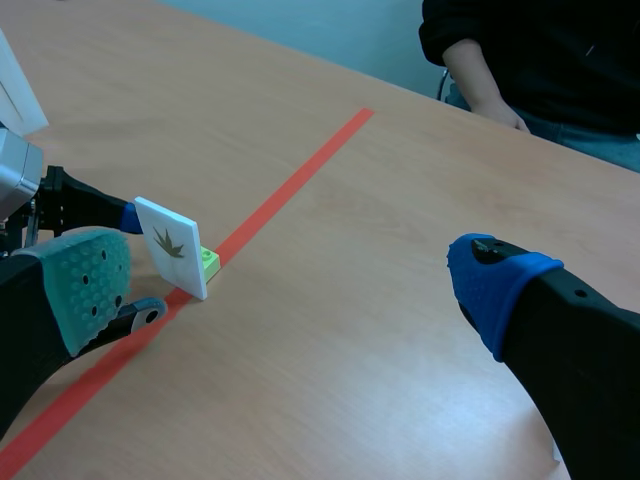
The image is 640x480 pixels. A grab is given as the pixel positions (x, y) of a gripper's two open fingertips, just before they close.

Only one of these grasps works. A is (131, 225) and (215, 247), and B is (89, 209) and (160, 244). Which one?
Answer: A

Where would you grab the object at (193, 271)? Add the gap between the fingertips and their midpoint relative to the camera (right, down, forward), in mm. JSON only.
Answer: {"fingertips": [[150, 262], [191, 215]], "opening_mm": 54, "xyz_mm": [-124, 0, 313]}

